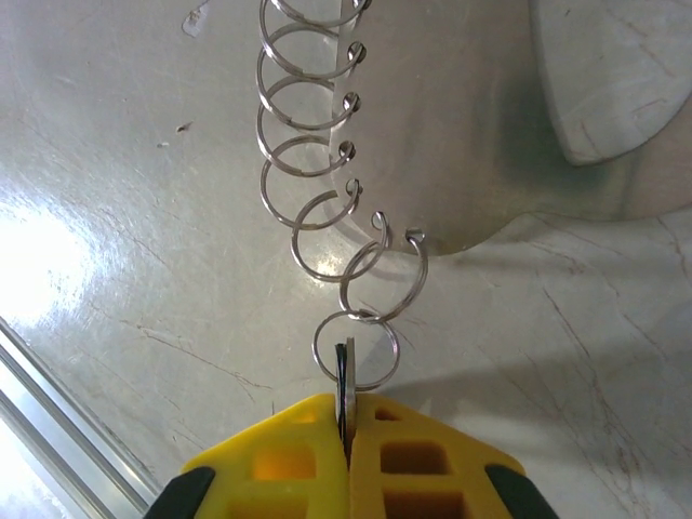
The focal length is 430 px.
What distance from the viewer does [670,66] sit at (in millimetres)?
71

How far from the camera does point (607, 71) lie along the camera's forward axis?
0.246 feet

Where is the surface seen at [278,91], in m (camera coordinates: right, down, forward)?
(-0.015, -0.041, 0.104)

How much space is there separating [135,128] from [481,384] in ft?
0.40

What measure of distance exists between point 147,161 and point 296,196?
5.3 cm

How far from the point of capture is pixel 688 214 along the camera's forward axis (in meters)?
0.08

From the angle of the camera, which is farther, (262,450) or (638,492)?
(638,492)

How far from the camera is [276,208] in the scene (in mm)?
113

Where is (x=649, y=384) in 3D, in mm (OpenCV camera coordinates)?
(63, 25, 86)

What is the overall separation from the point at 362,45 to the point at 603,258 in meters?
0.07

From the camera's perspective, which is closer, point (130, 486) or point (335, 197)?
point (335, 197)

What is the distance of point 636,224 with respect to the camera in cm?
7.9

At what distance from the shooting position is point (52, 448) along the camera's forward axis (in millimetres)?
207

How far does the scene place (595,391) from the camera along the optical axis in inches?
3.57

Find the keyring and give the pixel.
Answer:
[357,348]

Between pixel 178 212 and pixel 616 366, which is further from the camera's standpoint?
pixel 178 212

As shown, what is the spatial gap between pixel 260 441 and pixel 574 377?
68 mm

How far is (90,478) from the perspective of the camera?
0.652 ft
